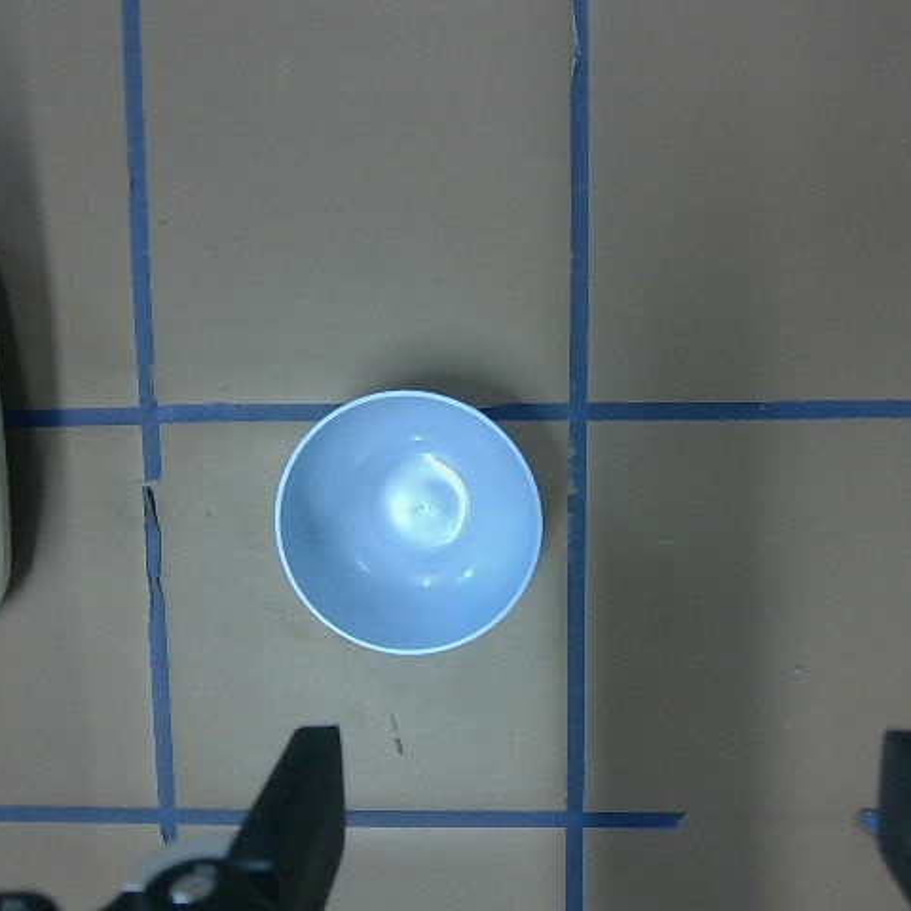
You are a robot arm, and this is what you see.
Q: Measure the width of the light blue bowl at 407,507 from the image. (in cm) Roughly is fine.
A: 14 centimetres.
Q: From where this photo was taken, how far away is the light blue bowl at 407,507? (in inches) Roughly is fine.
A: 20 inches.
